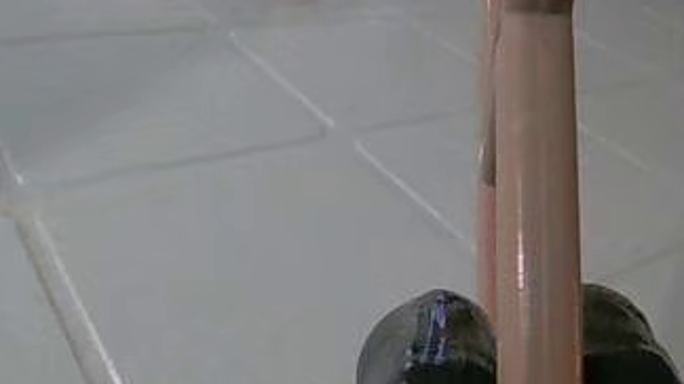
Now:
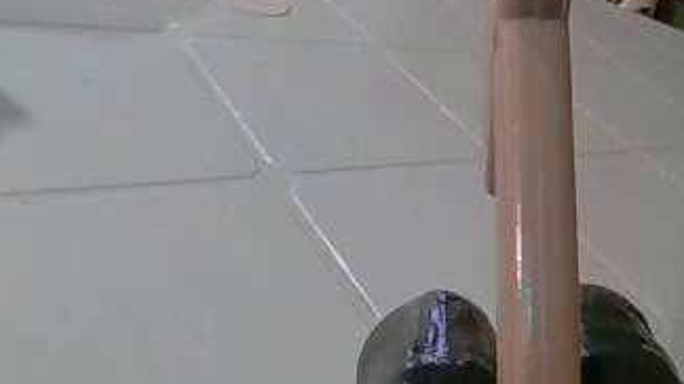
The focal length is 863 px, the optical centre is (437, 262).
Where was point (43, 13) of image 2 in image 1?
[99, 26]
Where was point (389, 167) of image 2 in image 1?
[440, 116]
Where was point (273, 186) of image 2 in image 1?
[341, 143]
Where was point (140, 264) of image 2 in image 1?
[243, 218]
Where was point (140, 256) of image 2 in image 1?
[241, 211]
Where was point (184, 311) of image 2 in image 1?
[291, 250]
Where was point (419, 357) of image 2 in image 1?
on the gripper
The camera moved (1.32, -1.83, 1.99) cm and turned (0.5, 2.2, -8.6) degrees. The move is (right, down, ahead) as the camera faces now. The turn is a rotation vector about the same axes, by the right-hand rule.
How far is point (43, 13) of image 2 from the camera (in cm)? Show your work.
Match in image 1: (99, 26)
Lens distortion: small
Corrected for the turn = (99, 26) rotated by (-0.5, -2.2, 8.6) degrees = (101, -20)
Parallax in x = 101 - 43 = 58 px
Pixels from centre = 101 - 437 = -336 px
Depth = (focal length · move right - pixels from centre · move ahead) / parallax = (863 · 1.32 - (-336) · 1.99) / 58 = (1139.16 - (-668.64)) / 58 = 1807.8 / 58 = 31.2 cm
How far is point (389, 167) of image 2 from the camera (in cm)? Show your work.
Match in image 1: (440, 116)
Lens distortion: small
Corrected for the turn = (440, 116) rotated by (-0.5, -2.2, 8.6) degrees = (428, 123)
Parallax in y = 123 - 167 = -44 px
Pixels from centre = 123 - 262 = -139 px
Depth = (focal length · move down - pixels from centre · move ahead) / parallax = (863 · (-1.83) - (-139) · 1.99) / (-44) = (-1579.29 - (-276.61)) / (-44) = -1302.68 / (-44) = 29.6 cm
